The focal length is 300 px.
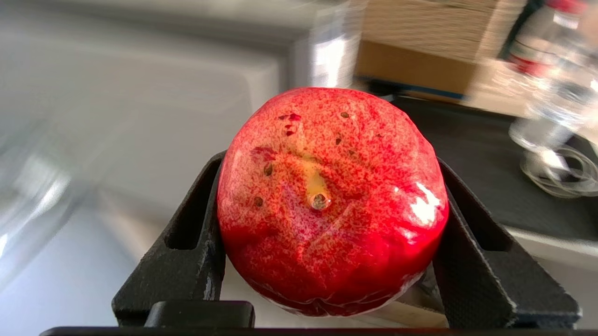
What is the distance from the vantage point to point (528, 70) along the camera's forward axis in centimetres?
88.3

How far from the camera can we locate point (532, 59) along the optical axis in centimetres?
91.4

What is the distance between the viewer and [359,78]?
0.730 m

